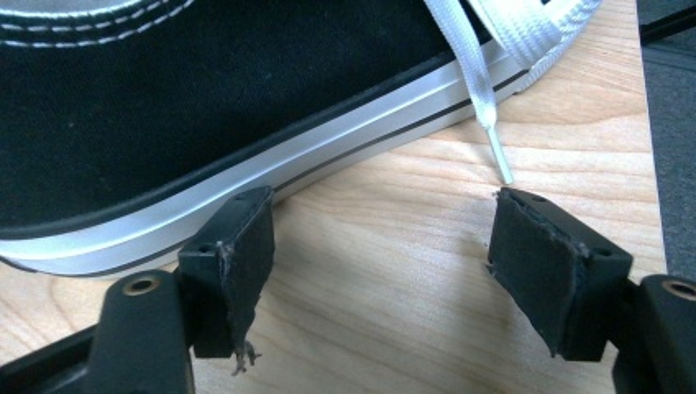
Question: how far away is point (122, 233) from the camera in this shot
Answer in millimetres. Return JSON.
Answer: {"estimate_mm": 85}

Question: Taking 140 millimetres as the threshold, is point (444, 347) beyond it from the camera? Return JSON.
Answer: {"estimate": false}

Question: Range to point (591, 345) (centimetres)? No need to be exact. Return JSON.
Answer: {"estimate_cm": 7}

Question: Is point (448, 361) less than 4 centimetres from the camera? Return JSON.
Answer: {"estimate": false}

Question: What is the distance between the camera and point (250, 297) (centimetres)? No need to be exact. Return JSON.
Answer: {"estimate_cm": 7}

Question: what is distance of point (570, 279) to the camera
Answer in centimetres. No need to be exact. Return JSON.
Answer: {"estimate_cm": 6}

